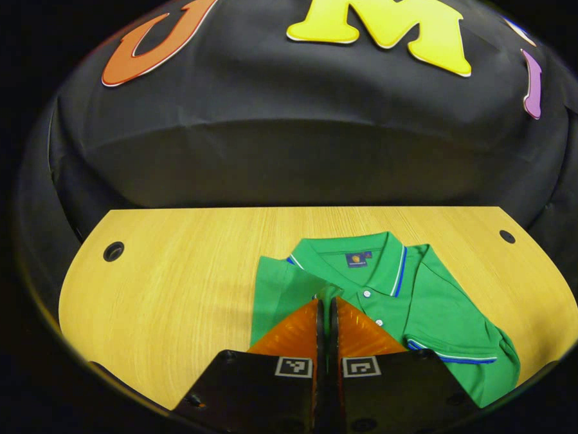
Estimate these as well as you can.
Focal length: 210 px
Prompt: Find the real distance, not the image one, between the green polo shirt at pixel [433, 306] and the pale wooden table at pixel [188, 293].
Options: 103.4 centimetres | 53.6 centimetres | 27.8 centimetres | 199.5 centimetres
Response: 27.8 centimetres

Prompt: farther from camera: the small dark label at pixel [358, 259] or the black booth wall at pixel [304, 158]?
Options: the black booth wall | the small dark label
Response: the black booth wall

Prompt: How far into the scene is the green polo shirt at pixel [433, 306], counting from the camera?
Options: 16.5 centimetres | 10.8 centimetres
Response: 16.5 centimetres

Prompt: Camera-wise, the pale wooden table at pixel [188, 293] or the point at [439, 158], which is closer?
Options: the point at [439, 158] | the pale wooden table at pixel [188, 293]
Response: the pale wooden table at pixel [188, 293]

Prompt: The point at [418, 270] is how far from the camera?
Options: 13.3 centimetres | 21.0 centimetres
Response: 21.0 centimetres

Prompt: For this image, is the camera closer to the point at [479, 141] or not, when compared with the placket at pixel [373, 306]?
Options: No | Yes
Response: No

